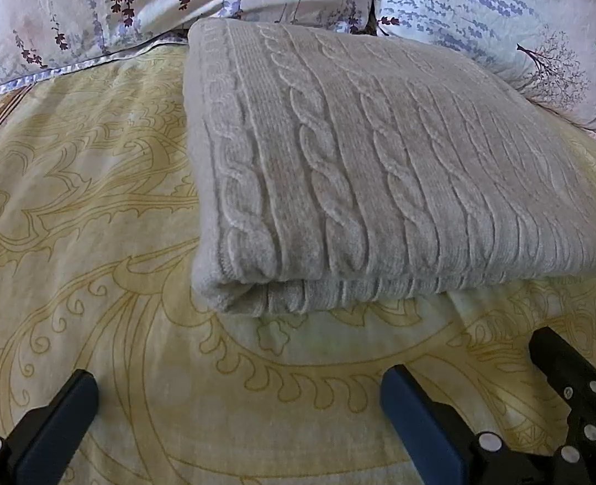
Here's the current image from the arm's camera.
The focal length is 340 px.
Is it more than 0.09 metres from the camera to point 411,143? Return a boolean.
True
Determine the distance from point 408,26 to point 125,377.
0.361 metres
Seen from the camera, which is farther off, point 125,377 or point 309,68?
Point 309,68
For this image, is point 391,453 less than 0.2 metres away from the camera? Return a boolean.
True
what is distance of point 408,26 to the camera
0.274 metres
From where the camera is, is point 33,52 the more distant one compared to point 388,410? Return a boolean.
True
